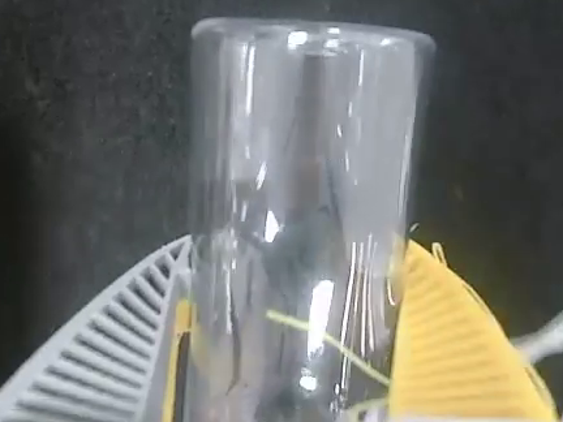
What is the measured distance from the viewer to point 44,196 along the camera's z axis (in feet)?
0.457

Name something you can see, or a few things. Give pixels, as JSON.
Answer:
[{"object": "bottle", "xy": [301, 155]}]

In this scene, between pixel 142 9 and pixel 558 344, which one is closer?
pixel 142 9

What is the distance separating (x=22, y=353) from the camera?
0.152 metres

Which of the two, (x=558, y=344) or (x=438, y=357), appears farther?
(x=558, y=344)

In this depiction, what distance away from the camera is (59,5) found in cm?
12.7

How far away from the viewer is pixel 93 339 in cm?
11.2

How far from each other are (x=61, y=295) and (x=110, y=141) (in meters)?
0.041

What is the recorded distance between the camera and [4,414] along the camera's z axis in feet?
0.310

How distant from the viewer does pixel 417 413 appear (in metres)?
0.102

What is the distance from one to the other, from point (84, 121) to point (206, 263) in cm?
4.3

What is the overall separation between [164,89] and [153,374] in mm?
62

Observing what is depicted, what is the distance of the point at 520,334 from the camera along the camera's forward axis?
162 millimetres

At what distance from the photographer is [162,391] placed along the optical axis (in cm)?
10.9

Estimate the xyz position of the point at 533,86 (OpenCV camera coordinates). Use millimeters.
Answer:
(60, -30, 140)

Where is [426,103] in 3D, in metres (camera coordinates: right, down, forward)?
(0.035, -0.026, 0.140)

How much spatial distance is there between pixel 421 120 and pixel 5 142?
0.097 meters
